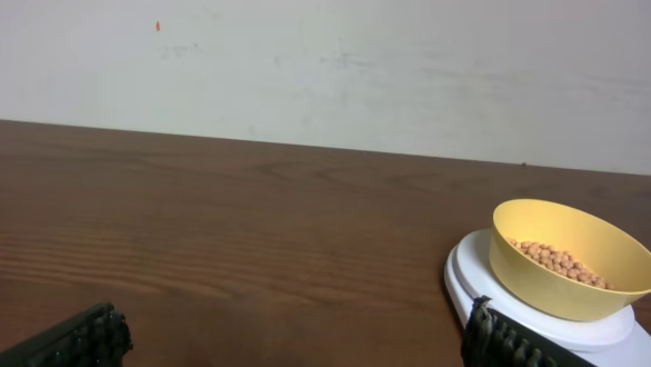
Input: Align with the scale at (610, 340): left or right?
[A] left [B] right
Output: [B]
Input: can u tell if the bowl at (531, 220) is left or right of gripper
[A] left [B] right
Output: [B]
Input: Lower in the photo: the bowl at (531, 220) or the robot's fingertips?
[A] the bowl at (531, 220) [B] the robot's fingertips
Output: [B]
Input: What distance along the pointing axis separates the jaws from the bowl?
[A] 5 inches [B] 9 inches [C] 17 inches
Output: [B]
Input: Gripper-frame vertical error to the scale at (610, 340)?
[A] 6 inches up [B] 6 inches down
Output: [B]
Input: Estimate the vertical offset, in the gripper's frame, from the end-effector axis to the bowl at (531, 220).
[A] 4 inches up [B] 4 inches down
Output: [B]
